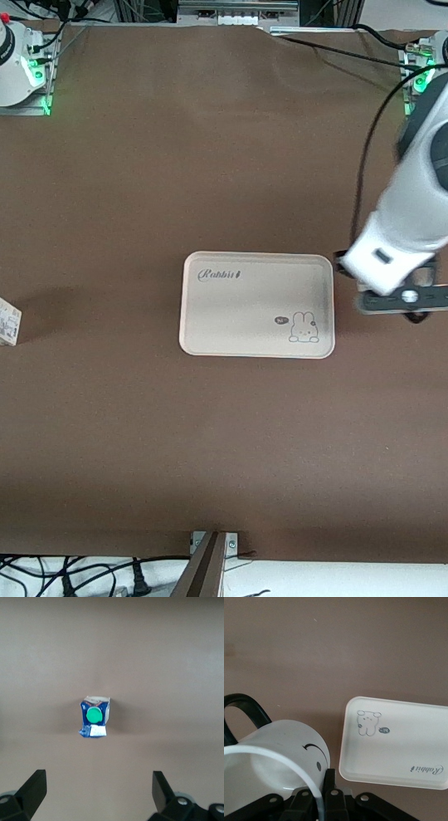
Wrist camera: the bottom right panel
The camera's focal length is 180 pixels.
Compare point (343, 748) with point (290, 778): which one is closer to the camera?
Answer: Point (290, 778).
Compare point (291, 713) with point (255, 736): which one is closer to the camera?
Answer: Point (255, 736).
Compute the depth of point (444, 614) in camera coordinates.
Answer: Around 0.420 m.
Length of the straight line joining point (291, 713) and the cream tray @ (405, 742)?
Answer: Around 0.297 m.
